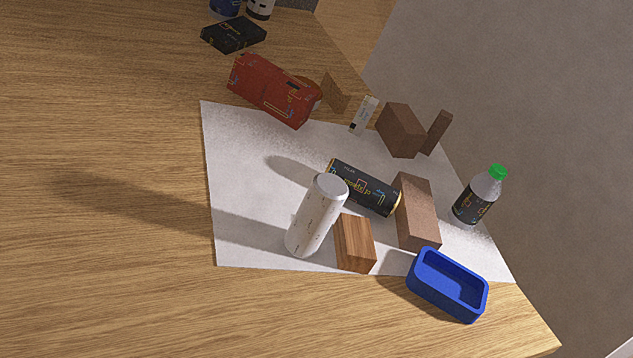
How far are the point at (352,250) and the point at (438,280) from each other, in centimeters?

17 cm

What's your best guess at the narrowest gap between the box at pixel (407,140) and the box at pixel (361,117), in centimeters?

4 cm

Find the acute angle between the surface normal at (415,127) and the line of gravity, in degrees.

0 deg

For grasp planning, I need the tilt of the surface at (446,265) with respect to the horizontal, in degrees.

89 deg

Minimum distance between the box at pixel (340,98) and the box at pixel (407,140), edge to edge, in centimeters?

7 cm

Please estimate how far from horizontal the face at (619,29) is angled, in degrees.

90 deg

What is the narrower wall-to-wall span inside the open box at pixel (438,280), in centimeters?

7 cm

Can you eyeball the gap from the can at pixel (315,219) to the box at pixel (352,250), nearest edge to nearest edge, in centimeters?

3 cm

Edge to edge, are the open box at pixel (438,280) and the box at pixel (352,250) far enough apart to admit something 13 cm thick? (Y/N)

N

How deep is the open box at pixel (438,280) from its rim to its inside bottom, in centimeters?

2 cm

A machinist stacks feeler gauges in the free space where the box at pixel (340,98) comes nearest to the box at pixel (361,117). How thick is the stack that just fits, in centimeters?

4 cm

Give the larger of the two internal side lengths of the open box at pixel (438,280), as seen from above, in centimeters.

11 cm

